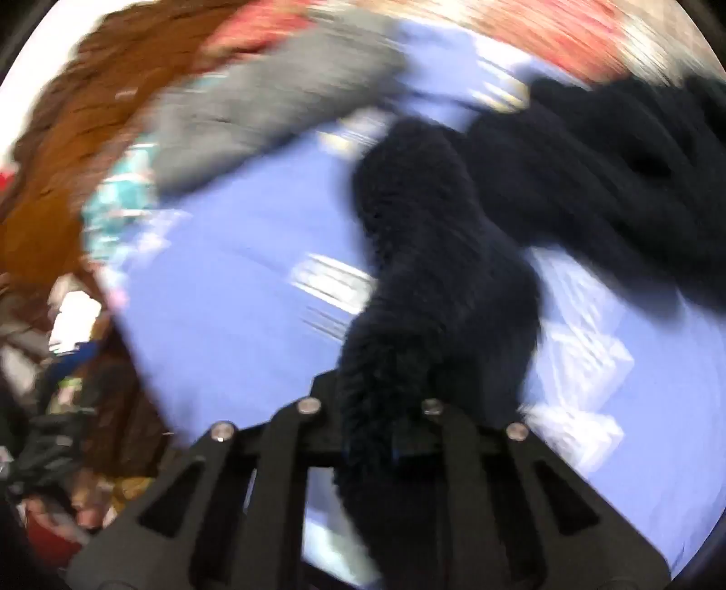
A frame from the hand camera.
Along the camera's viewing axis, the spot at (229, 307) is 17.3 cm out.
In the real scene, the spot at (273, 244) and the spot at (396, 79) are separated by 29.8 cm, point to point.
Looking through the camera, the spot at (213, 388) is about 15.0 cm away.
